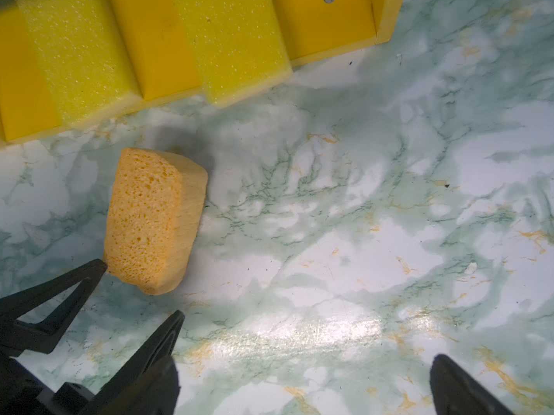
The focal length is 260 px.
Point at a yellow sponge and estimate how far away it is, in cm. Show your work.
Location: (74, 36)
Endpoints: (39, 65), (120, 37)
Size in the image = sqrt((120 - 39)^2 + (65 - 37)^2) = 86 px
Physical size ≈ 7.5 cm
Distance from the camera = focal length * physical size / size in the image = 260 * 7.5 / 86 = 22.7 cm
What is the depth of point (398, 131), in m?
0.217
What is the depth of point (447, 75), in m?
0.208
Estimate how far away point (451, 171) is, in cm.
21.4
